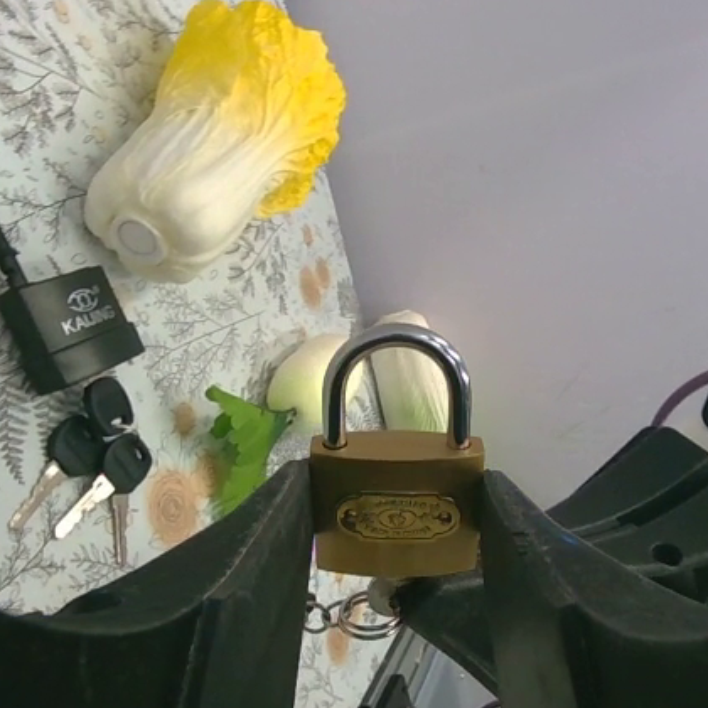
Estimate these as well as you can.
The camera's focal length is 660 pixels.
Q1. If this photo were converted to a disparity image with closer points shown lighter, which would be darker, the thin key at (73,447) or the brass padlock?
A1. the thin key

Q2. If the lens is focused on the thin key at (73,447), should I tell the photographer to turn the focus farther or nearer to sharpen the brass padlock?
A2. nearer

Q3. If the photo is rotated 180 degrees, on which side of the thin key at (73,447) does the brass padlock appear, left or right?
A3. left

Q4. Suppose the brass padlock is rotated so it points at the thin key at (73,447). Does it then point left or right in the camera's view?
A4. left

